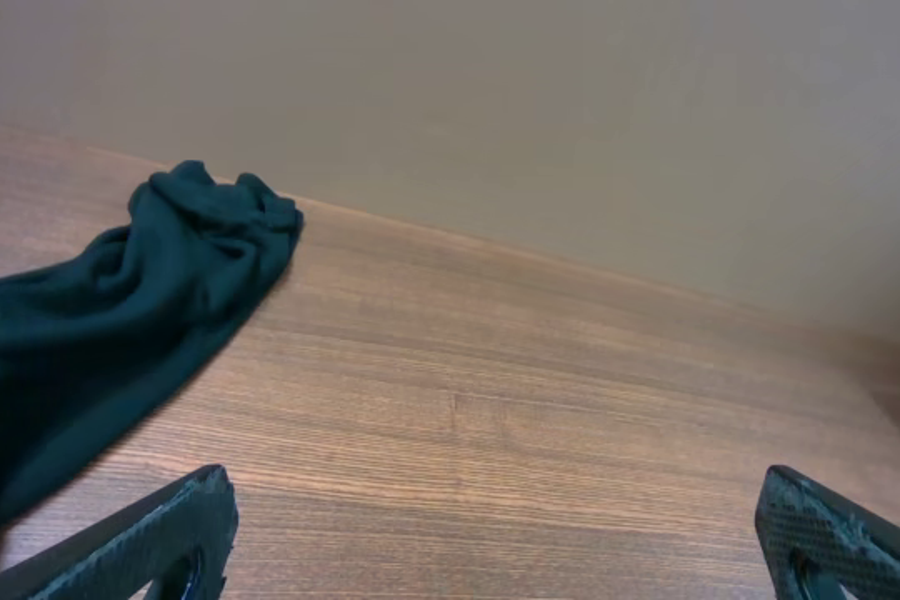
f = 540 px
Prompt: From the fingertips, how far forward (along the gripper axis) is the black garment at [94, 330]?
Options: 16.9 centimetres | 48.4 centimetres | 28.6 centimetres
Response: 16.9 centimetres

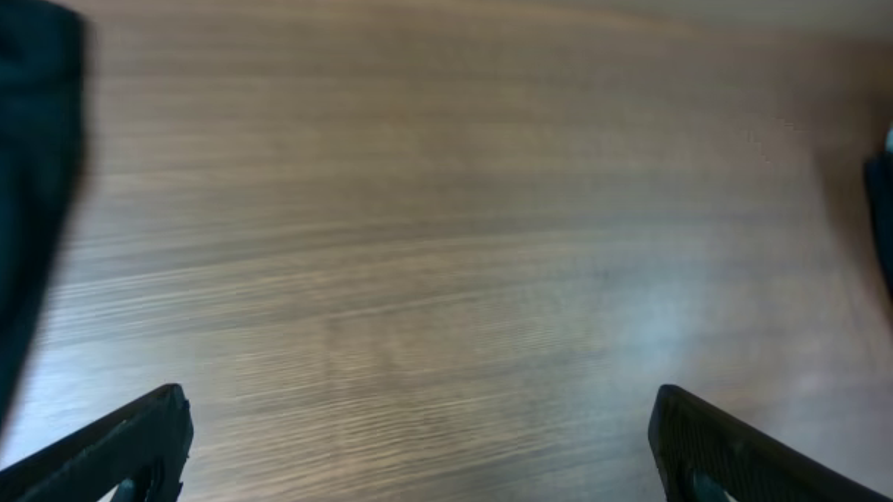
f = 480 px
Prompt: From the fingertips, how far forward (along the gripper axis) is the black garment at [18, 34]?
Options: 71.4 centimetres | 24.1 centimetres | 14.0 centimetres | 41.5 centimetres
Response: 24.1 centimetres

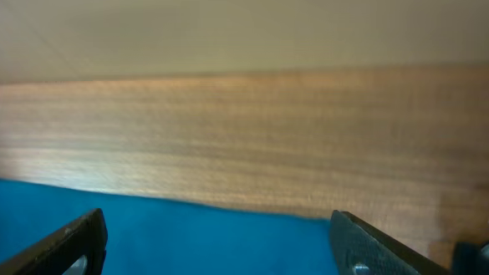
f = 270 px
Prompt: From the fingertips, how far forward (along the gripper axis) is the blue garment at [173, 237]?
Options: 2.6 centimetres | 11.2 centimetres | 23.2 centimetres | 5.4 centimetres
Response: 11.2 centimetres

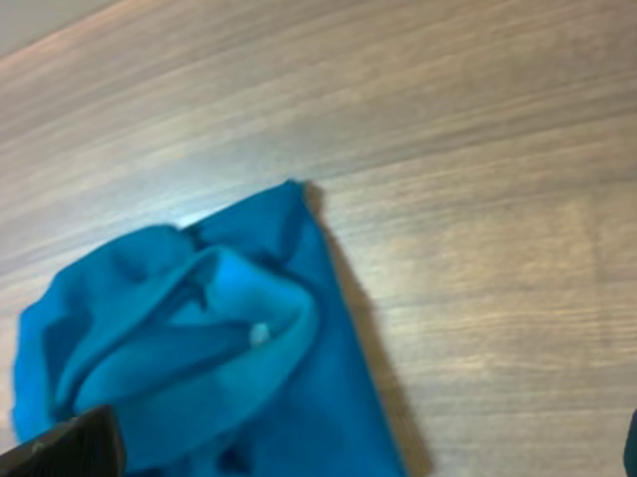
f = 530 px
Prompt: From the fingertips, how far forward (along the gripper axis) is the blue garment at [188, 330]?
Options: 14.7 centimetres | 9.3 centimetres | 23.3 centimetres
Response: 23.3 centimetres

